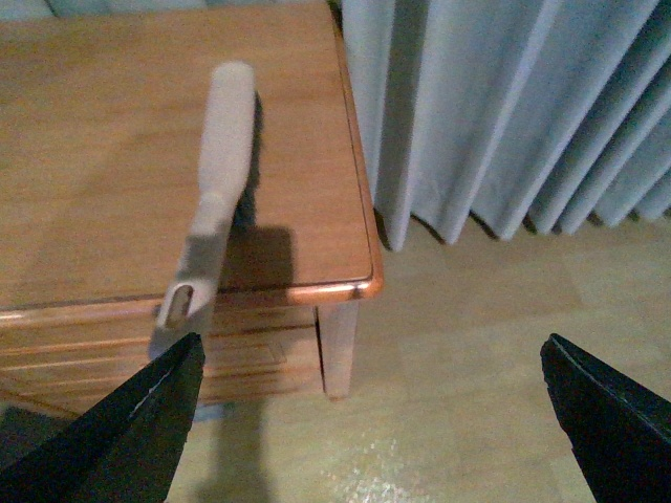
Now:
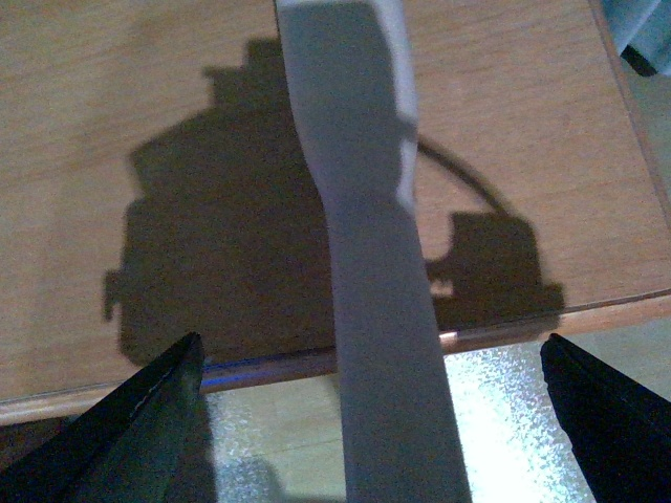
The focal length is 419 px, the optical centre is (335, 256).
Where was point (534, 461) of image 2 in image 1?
out of view
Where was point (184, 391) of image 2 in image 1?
on the gripper
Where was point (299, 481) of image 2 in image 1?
out of view
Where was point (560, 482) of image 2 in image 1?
out of view
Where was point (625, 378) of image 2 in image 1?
on the gripper
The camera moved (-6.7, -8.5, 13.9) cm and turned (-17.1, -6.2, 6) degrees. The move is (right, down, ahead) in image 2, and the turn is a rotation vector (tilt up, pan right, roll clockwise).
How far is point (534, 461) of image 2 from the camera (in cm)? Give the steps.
Same point in image 1: out of view, so can't triangulate
Depth ≈ 57.7 cm
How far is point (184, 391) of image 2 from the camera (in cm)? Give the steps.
Same point in image 1: it moves with the camera, so can't triangulate
Depth ≈ 9.0 cm
